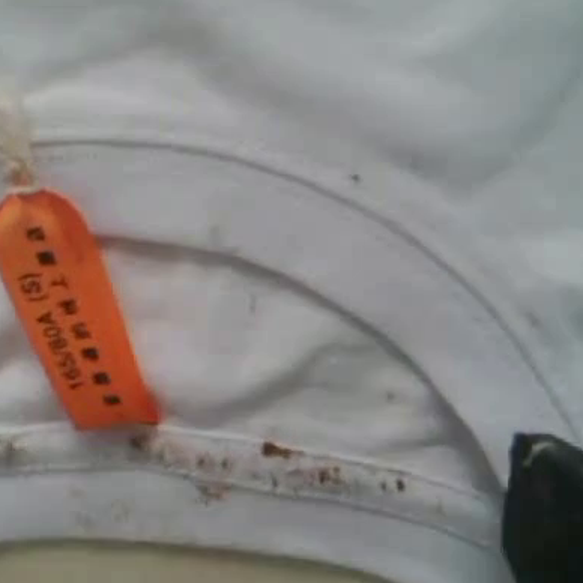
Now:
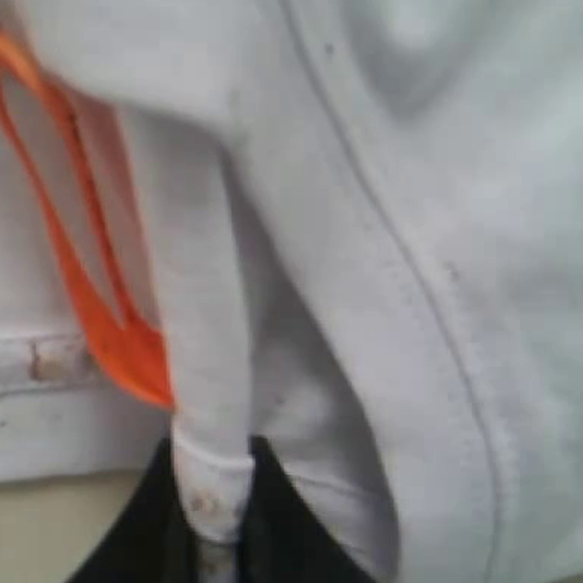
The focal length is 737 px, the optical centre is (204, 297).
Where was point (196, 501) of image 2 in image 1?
moved
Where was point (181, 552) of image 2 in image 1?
on the gripper
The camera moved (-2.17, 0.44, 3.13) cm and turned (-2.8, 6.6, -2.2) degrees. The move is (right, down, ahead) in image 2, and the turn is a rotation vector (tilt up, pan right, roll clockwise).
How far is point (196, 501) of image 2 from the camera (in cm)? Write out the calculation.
In image 1: it moved, so can't triangulate
Estimated depth ≈ 9.4 cm
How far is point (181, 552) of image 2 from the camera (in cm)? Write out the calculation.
In image 1: it moves with the camera, so can't triangulate
Estimated depth ≈ 8.3 cm
